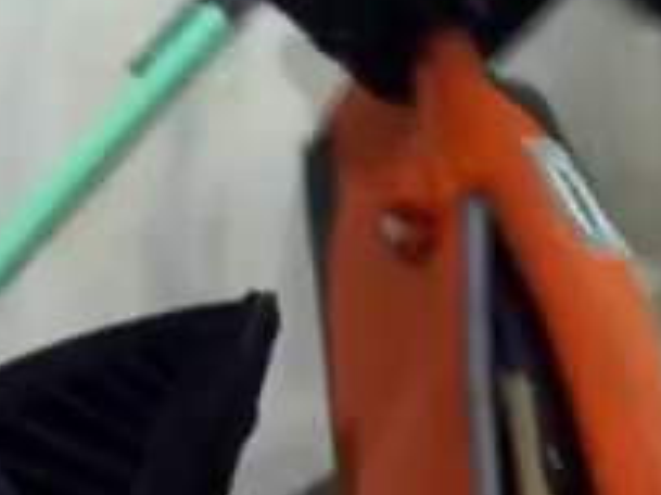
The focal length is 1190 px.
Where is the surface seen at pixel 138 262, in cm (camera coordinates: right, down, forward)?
(-5.6, 0.4, 37.6)

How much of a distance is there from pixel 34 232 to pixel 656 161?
0.191 meters

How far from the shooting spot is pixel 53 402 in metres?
0.155

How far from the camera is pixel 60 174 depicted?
1.252ft

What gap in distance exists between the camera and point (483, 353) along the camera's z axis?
0.866 ft

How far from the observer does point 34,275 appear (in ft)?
1.246

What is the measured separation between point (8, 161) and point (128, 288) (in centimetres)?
5.7

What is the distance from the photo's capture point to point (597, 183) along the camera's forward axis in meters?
0.362

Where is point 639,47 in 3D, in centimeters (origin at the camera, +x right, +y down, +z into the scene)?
(9.9, -6.5, 37.2)

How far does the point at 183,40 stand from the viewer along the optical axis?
38.7 centimetres

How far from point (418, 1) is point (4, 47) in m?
0.189

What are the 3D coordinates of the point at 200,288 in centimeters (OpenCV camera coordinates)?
(-3.8, 1.2, 37.1)

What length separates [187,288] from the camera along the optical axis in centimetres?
37.2

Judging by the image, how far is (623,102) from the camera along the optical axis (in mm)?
367

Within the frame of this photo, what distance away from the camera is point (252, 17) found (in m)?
0.393
